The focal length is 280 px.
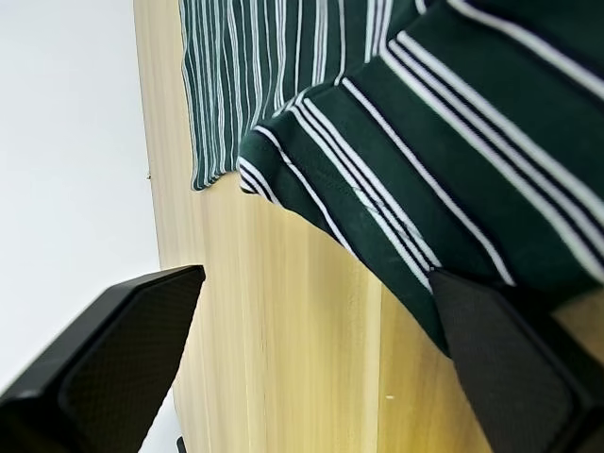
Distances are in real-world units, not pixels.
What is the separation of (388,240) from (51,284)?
824 millimetres

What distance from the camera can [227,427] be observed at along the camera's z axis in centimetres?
33.4

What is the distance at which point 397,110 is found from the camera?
4.22 inches

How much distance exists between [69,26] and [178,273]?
84.6 centimetres

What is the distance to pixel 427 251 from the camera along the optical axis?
0.106 meters

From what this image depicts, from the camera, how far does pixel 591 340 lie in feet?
0.235

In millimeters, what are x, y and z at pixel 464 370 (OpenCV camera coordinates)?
(41, 33, 75)

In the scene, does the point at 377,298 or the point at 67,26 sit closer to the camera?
the point at 377,298

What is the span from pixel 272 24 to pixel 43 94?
0.709m

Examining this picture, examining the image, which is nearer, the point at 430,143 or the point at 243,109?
the point at 430,143

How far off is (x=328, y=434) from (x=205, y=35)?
0.333m

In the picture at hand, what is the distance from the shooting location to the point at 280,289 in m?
0.197

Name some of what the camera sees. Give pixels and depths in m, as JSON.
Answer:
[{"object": "sleeve", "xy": [452, 142], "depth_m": 0.093}]

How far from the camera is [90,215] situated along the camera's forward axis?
0.673 m

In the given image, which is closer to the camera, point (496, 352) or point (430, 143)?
point (496, 352)

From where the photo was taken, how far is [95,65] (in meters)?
0.636

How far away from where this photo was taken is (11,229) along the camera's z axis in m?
0.596

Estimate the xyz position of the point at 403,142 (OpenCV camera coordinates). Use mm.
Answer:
(36, -39, 108)
